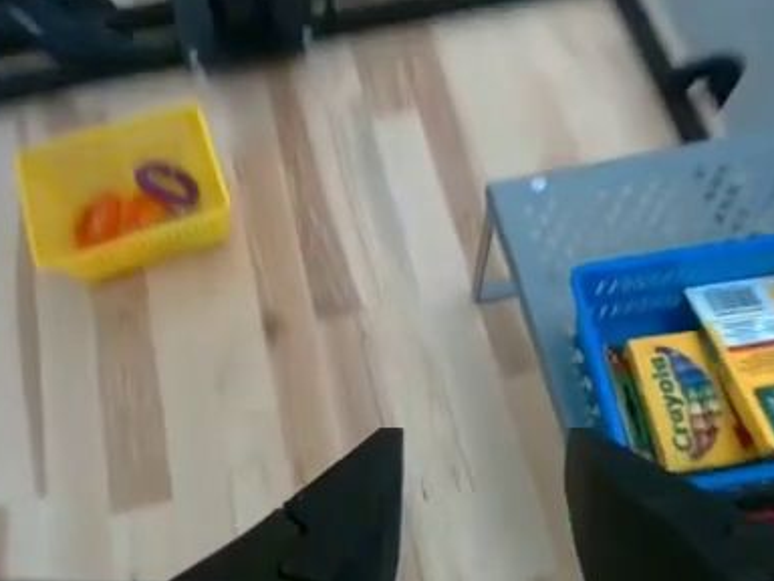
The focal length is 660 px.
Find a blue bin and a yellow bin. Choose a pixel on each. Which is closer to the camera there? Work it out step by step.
Blue bin: at (627, 289), depth ≈ 34.0 cm
Yellow bin: at (81, 166), depth ≈ 55.0 cm
Compare the depths: 34.0 < 55.0
Closer: blue bin
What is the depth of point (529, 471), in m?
0.49
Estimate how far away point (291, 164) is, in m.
0.59
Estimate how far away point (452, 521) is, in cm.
48.0
